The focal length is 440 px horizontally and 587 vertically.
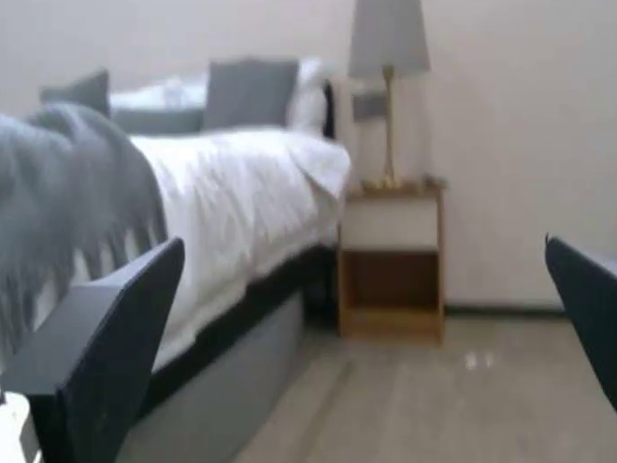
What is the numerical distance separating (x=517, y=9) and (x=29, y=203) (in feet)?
5.955

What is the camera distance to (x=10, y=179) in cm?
51.0

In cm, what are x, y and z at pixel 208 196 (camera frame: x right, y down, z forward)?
(-19.9, -5.2, 88.8)

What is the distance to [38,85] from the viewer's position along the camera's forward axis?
8.366 ft

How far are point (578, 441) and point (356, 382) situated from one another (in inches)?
23.78

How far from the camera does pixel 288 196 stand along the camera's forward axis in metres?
1.291

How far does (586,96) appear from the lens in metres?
1.695

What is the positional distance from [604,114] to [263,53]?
147.2 cm

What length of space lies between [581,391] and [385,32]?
109.7 cm

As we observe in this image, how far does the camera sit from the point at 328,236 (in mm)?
1682

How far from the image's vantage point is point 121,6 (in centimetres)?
231.8

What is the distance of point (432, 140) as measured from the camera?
1903mm

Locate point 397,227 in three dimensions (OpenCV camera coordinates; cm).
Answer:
(33.2, -0.9, 163.0)

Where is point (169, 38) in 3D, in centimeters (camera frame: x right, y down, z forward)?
(-69.6, -72.6, 225.6)

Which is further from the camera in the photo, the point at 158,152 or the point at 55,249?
the point at 158,152

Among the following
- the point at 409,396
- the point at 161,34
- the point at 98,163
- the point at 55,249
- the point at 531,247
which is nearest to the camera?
the point at 55,249

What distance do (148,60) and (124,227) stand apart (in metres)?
1.869

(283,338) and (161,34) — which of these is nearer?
(283,338)

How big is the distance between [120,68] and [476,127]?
1.812m

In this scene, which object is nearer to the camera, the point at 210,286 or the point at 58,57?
the point at 210,286

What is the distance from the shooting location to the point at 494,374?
135.0 cm

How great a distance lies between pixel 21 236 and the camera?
509 mm

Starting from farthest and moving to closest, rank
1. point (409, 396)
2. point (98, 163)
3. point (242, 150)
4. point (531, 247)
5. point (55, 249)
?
point (531, 247), point (409, 396), point (242, 150), point (98, 163), point (55, 249)
